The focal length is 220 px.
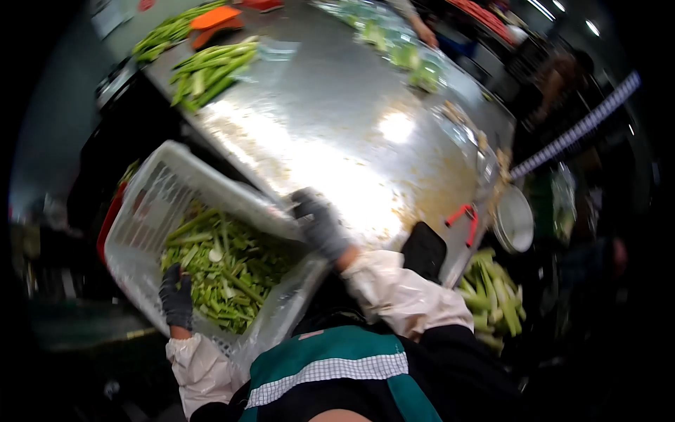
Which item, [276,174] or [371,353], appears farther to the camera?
[276,174]

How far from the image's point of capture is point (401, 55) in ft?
2.272

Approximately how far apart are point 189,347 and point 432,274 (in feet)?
1.791

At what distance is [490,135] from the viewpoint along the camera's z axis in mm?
718

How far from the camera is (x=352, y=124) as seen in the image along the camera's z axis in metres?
0.617

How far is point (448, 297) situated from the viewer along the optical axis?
0.285 meters

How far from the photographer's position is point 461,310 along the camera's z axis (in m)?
0.276

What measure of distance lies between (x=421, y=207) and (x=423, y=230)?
0.083 metres

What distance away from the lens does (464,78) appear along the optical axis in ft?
2.476

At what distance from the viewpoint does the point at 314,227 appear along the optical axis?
317mm

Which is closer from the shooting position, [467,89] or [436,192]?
[436,192]

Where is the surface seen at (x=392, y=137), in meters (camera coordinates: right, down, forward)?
(0.170, -0.235, 0.631)

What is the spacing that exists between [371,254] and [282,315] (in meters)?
0.228

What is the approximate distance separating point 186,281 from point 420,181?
0.644m

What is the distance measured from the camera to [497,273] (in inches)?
25.19

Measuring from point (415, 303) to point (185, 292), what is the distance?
16.11 inches

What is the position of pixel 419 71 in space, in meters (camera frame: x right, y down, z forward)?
(0.336, -0.583, 0.704)

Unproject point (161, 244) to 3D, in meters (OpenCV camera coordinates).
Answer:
(-0.688, 0.125, 0.631)

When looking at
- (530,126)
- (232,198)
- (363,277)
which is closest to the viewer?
(363,277)

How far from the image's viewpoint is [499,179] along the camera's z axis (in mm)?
608

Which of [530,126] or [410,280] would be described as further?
[530,126]

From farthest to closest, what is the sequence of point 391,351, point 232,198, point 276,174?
point 276,174, point 232,198, point 391,351

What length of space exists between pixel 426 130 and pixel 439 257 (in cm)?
42.2
